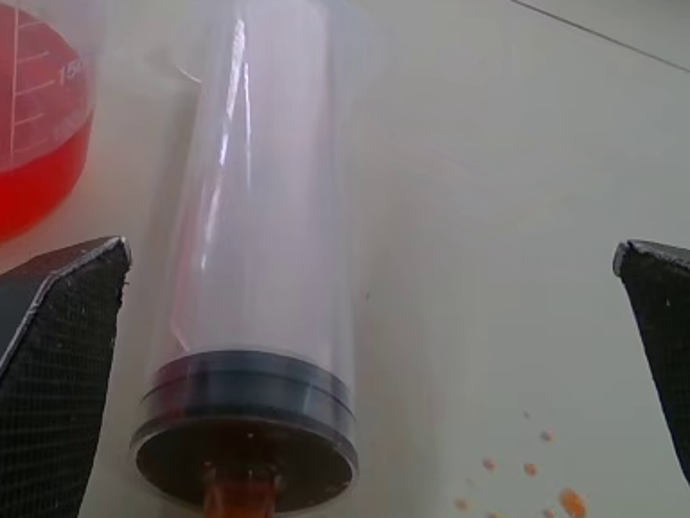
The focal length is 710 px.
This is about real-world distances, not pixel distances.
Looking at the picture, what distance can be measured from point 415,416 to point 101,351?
0.078 metres

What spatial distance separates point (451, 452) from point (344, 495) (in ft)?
0.089

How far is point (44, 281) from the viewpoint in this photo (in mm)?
73

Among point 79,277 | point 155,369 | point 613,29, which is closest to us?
point 79,277

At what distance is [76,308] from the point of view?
0.078 meters

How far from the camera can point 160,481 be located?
0.355ft

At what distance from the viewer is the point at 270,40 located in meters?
0.177

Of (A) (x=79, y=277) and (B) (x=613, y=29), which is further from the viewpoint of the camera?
(B) (x=613, y=29)

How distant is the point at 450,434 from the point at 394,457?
0.58 inches

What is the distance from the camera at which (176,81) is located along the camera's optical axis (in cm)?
18.9

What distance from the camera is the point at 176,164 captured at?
169 mm

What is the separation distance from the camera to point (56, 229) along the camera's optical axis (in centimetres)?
14.2

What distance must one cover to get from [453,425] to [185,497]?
6.1 cm

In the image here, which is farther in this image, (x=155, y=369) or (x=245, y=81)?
(x=245, y=81)

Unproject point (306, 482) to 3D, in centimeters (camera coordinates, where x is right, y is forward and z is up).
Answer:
(-0.6, 11.0, -3.4)

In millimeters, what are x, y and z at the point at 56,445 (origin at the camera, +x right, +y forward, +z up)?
(-29, 70, -19)

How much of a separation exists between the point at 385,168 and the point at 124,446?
4.31 inches

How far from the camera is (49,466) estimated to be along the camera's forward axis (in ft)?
0.223

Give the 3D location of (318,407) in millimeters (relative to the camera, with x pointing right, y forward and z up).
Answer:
(-4, 104, -21)

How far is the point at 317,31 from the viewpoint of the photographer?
18.5 cm

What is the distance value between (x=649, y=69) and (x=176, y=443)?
0.935 feet

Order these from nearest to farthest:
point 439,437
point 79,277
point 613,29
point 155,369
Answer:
point 79,277, point 155,369, point 439,437, point 613,29

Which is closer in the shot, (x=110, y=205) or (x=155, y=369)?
(x=155, y=369)
